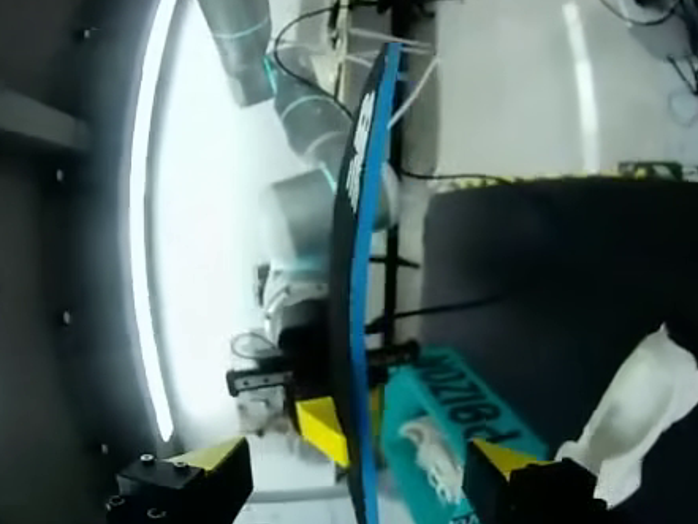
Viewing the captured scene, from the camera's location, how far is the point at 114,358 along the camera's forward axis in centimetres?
259.0

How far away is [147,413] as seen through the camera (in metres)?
2.69

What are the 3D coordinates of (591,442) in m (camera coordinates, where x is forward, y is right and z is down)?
(0.233, 0.245, 0.170)

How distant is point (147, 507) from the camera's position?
5.3 cm

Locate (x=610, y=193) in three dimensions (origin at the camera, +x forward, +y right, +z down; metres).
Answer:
(0.338, 0.339, -0.108)

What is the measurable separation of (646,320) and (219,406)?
12.124ft

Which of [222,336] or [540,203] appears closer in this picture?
[540,203]

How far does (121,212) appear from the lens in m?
2.38

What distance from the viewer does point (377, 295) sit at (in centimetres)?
337.6

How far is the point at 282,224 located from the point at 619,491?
514 mm

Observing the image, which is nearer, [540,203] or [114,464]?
[540,203]

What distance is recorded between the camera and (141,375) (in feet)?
8.61

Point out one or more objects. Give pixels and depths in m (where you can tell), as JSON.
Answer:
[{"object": "shoe", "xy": [640, 401], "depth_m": 0.214}, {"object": "insole", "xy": [356, 246]}]

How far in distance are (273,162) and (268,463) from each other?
10.452 ft

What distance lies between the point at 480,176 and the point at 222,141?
2229 millimetres

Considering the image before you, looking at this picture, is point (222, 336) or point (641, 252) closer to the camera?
point (641, 252)

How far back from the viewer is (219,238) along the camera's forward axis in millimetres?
2928

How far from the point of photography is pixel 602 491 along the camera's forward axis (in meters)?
0.21
